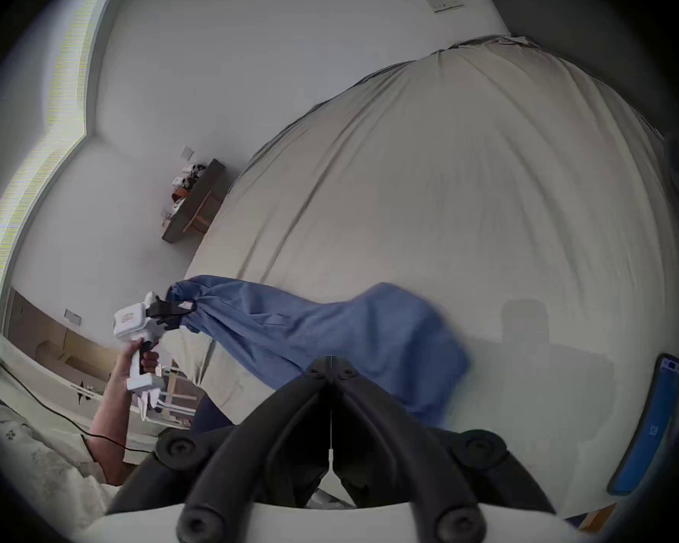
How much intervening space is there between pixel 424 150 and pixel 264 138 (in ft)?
4.793

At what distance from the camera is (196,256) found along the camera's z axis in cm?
111.9

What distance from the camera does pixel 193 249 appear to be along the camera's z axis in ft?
6.994

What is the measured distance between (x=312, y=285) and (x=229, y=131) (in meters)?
1.658

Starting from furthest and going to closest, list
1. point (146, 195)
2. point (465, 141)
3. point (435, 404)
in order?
1. point (146, 195)
2. point (465, 141)
3. point (435, 404)

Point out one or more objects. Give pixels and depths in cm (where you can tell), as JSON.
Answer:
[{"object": "pale wall", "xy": [279, 55]}, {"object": "dark shelf", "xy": [198, 203], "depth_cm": 145.8}, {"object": "shirt", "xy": [320, 334]}]

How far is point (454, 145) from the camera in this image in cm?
32.3

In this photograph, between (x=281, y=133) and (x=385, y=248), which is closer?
(x=385, y=248)

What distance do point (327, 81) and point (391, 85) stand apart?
1.735 ft

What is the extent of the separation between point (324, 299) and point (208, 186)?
5.799ft

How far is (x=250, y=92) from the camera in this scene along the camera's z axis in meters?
1.016

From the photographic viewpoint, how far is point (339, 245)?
0.380 metres

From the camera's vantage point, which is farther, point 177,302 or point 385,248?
point 177,302

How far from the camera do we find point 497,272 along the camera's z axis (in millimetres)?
205

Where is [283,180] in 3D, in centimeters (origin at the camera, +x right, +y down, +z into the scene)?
(-19.9, -33.1, 72.4)

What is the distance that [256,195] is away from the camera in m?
0.847

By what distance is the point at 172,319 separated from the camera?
16.62 inches

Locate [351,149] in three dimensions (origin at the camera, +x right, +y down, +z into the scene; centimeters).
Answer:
(3.6, -33.0, 53.1)
